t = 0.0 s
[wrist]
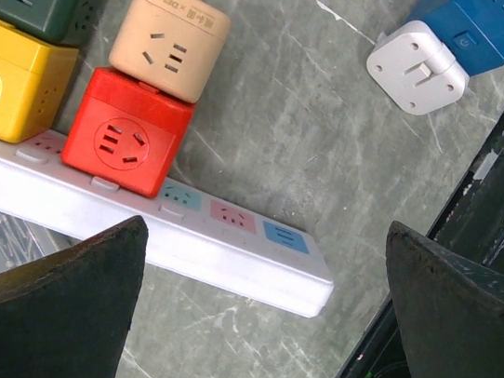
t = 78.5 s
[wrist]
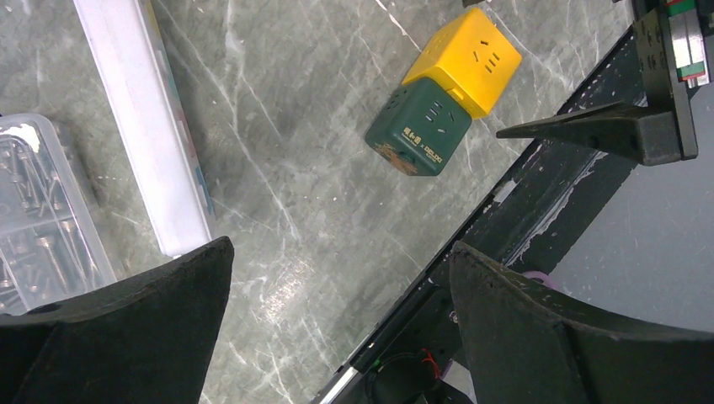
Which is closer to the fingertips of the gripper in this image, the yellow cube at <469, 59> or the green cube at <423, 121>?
The green cube.

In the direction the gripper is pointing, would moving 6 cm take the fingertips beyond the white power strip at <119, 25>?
No.

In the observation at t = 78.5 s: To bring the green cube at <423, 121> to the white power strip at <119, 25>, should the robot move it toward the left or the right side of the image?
Left.

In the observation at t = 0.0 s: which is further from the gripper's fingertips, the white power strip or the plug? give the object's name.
The plug.

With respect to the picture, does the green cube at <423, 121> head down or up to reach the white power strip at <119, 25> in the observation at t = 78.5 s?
Up.

